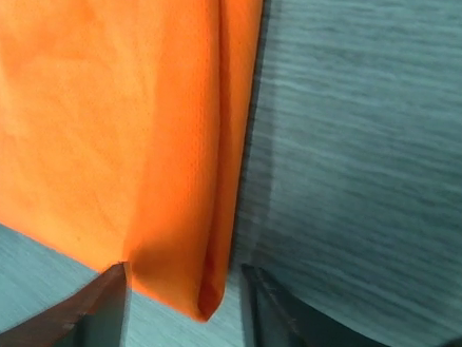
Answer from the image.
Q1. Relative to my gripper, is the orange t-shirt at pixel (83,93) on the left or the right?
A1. Left.

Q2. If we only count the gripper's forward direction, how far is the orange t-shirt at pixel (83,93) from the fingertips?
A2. Roughly 5.8cm.

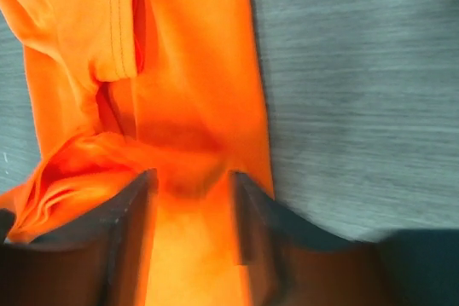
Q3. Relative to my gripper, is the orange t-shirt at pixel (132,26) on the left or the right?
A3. Left.

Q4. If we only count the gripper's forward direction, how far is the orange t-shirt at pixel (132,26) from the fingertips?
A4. Roughly 9.1cm.

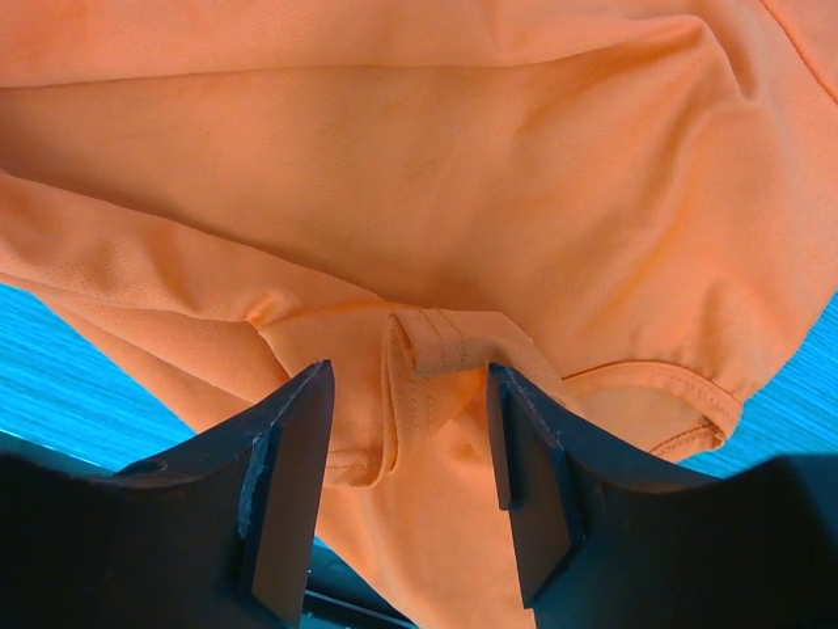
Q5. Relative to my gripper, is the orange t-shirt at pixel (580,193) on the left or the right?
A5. Right.

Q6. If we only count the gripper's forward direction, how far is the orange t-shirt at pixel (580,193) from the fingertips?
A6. Roughly 8.0cm.

